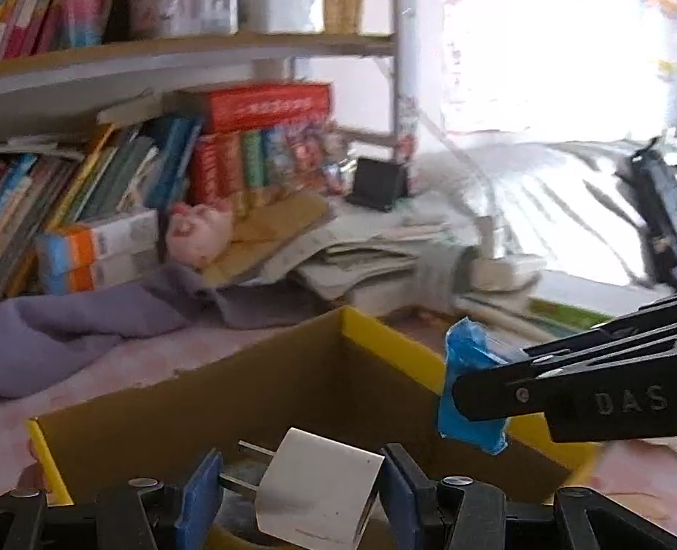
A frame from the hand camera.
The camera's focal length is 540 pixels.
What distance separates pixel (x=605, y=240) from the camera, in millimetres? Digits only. 1343
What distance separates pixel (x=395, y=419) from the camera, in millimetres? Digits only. 377
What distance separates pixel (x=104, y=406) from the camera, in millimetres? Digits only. 291
